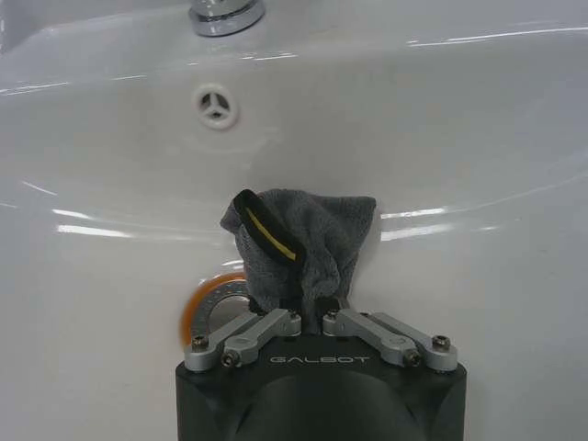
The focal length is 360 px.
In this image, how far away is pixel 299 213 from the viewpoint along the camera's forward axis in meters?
0.22

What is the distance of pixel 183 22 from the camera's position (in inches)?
9.14

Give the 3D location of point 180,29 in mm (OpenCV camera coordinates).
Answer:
(-70, -124, 229)

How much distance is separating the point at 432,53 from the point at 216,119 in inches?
5.11

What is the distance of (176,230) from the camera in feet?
0.91

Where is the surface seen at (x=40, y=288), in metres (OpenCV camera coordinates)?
(-0.200, 0.053, 0.288)

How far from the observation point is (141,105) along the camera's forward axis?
0.755ft

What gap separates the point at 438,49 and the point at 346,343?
161mm

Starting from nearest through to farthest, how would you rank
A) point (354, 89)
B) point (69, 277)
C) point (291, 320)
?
point (291, 320)
point (354, 89)
point (69, 277)

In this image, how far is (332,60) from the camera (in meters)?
0.20

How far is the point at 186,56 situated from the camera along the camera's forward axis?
21.6 centimetres

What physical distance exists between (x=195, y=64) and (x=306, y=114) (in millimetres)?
72

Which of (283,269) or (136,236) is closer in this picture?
(283,269)

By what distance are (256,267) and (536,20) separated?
194 millimetres

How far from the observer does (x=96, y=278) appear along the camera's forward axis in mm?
285

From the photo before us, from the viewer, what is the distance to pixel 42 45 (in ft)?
0.84

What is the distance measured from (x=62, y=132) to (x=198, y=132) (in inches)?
4.07

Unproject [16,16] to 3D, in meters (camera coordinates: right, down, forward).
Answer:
(-0.213, -0.163, 0.281)

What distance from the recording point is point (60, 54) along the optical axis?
24.8 cm

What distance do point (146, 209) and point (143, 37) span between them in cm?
12.1

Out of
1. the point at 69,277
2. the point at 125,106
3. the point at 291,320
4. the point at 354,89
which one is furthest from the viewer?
the point at 69,277

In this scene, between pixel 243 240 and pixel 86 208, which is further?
pixel 86 208

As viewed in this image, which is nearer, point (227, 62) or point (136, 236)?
point (227, 62)
